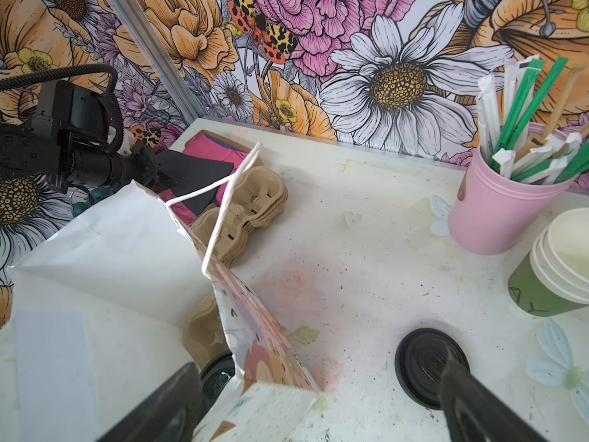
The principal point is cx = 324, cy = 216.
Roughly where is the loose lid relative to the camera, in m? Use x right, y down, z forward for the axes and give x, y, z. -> (0.128, 0.157, 0.311)
